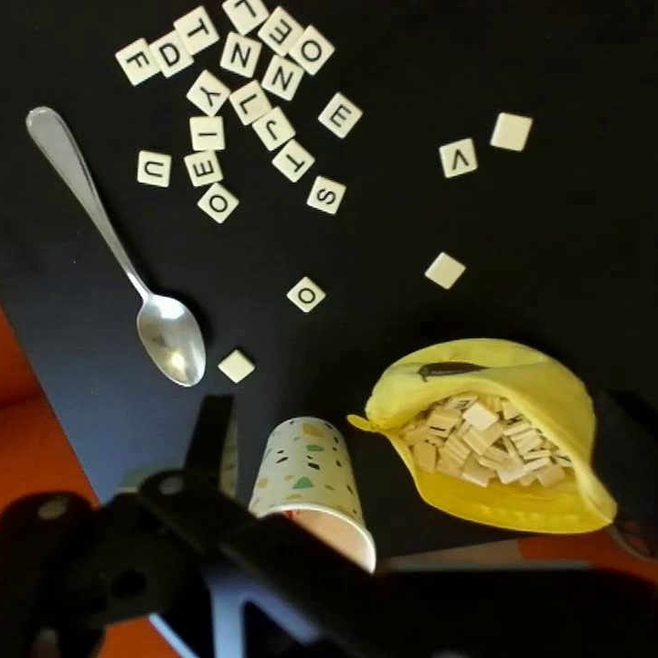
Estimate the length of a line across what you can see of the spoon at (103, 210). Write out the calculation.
Real size ~ 19.8 cm
Edge pixels: (49, 108), (196, 383)
Apparent size = sqrt((196 - 49)**2 + (383 - 108)**2) = 312 px
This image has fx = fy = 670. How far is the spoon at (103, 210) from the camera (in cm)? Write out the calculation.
Distance = focal length * real size / apparent size = 670 * 19.8 / 312 = 42.5 cm
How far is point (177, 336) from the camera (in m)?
0.46
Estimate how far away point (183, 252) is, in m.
0.43
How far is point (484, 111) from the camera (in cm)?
38.7
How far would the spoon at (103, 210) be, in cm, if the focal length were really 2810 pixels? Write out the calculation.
Distance = focal length * real size / apparent size = 2810 * 19.8 / 312 = 178.3 cm
